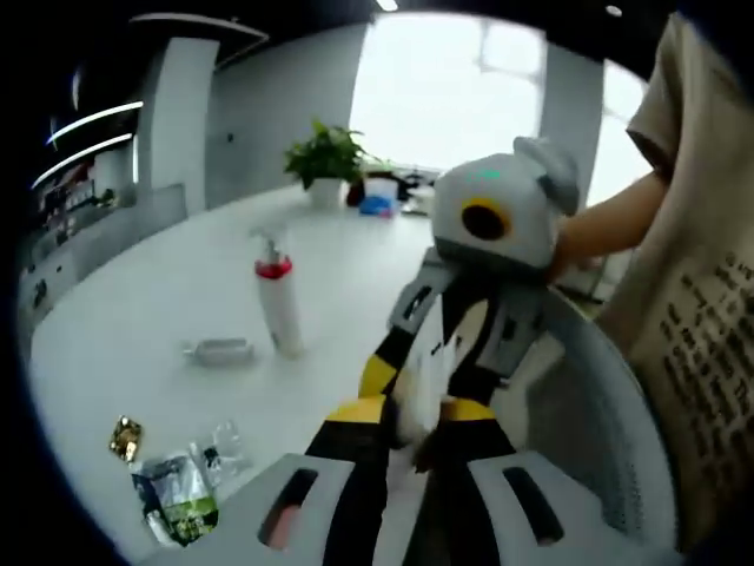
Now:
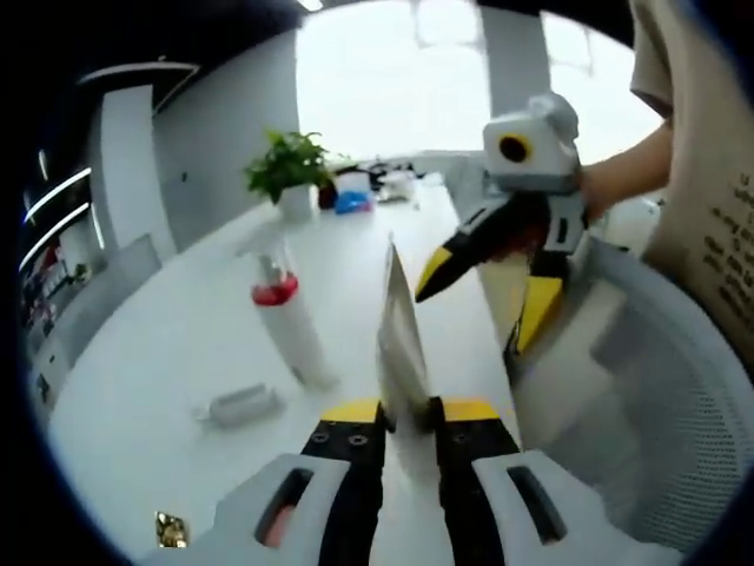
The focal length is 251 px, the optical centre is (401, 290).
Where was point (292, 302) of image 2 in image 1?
[285, 281]
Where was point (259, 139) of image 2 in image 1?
[307, 124]
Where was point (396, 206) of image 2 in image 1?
[417, 220]
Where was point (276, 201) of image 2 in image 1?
[307, 187]
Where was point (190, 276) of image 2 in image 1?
[212, 235]
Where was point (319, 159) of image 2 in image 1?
[356, 159]
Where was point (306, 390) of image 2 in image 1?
[279, 352]
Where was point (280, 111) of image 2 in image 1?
[335, 101]
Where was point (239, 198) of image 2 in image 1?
[277, 173]
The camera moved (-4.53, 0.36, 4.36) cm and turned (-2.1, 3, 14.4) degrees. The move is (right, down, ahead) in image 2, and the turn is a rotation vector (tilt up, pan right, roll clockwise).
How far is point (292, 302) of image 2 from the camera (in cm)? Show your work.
Same point in image 1: (285, 281)
Lens distortion: too large to triangulate
Estimated depth ≈ 19.2 cm
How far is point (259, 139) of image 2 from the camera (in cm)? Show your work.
Same point in image 1: (307, 124)
Lens distortion: too large to triangulate
Estimated depth ≈ 182.6 cm
